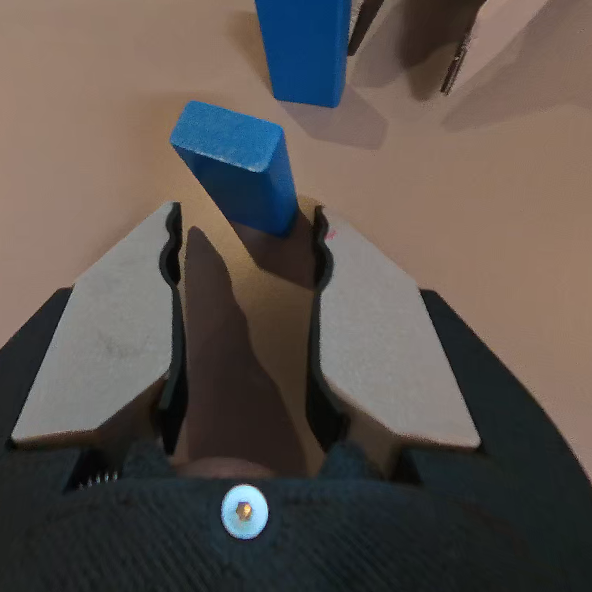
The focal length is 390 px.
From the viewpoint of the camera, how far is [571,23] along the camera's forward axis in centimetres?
15.7

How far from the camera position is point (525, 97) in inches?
6.10

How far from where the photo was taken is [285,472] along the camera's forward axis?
0.144m

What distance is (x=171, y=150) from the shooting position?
16.2cm

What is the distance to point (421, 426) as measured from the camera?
7.1 cm

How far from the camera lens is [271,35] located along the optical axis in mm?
125

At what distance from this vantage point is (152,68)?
0.168 metres

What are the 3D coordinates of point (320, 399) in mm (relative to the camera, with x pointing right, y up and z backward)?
(3, -18, -77)

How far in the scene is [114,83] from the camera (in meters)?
0.168

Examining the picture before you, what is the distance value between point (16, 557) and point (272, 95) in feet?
0.555

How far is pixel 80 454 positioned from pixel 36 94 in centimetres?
19.7

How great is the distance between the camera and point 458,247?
15.0 centimetres

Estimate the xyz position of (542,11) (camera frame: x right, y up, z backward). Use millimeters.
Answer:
(100, 119, -158)

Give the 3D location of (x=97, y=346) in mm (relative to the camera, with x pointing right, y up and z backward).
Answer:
(-40, -9, -75)
